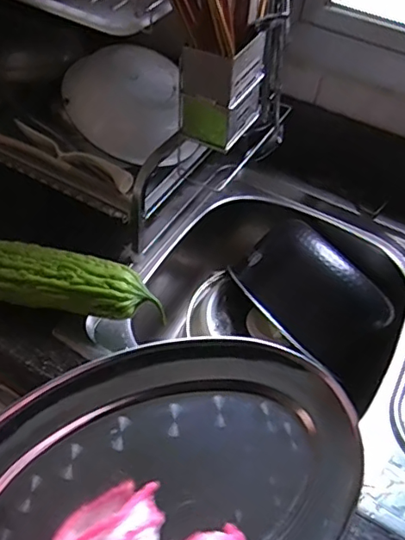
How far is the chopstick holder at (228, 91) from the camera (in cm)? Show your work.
Edge pixels: (264, 32), (186, 135)
Physical size ≈ 13.9 cm
Size in pixels = √((264 - 186)² + (135 - 32)²) = 129 px
Focal length ≈ 550 px
Distance from the camera = focal length × physical size / size in pixels = 550 × 13.9 / 129 = 59.3 cm
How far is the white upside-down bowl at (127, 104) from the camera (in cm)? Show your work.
Edge pixels: (125, 43), (125, 162)
Physical size ≈ 16.4 cm
Size in pixels = 162 - 43 = 119 px
Distance from the camera = focal length × physical size / size in pixels = 550 × 16.4 / 119 = 75.8 cm
